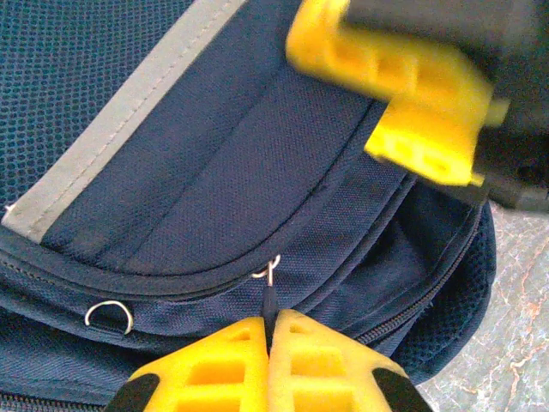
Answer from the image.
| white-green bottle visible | no |
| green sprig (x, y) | not in the image |
| Euclidean distance the point at (509, 381) to the student bag at (214, 163) | 0.249m |
